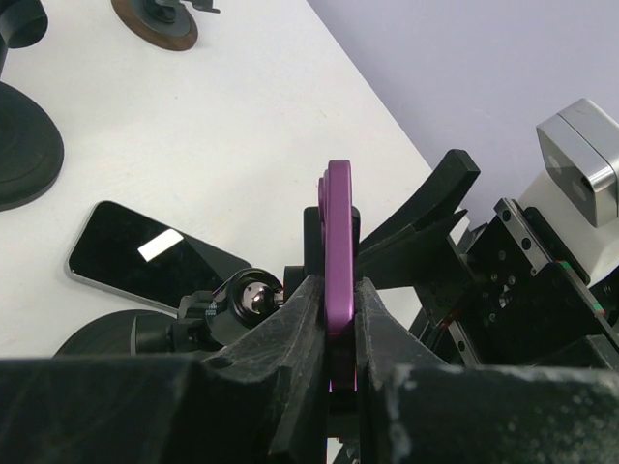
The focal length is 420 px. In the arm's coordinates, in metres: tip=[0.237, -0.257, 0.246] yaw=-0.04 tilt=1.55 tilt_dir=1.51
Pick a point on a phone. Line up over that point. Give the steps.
Phone: at (135, 258)
Where the gripper would land: (132, 412)
Error right in the picture ≈ -0.035 m
Error up in the picture ≈ 0.111 m
Picture right, in the arm's axes = (cos(yaw), sin(yaw)) = (cos(-0.04), sin(-0.04)) = (0.999, -0.040)
Picture up, in the arm's axes = (-sin(yaw), cos(yaw)) = (0.040, 0.999)
Move = error right · picture right + error up · picture up = -0.035 · (0.999, -0.040) + 0.111 · (0.040, 0.999) = (-0.031, 0.112) m
Goal = tip + move = (0.237, -0.257) + (-0.031, 0.112) = (0.206, -0.145) m
Distance to move = √((-0.031)² + 0.112²) = 0.116 m
Lined up before the move (within 0.02 m)? 0.116 ≥ 0.02, so no
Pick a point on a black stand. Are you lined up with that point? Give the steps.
Black stand: at (2, 144)
Where the gripper would land: (132, 412)
Error right in the picture ≈ -0.146 m
Error up in the picture ≈ 0.153 m
Picture right, in the arm's axes = (cos(yaw), sin(yaw)) = (cos(-0.04), sin(-0.04)) = (0.999, -0.040)
Picture up, in the arm's axes = (-sin(yaw), cos(yaw)) = (0.040, 0.999)
Move = error right · picture right + error up · picture up = -0.146 · (0.999, -0.040) + 0.153 · (0.040, 0.999) = (-0.140, 0.159) m
Goal = tip + move = (0.237, -0.257) + (-0.140, 0.159) = (0.097, -0.098) m
Distance to move = √((-0.140)² + 0.159²) = 0.212 m
Lined up (within 0.02 m)? 0.212 ≥ 0.02, so no
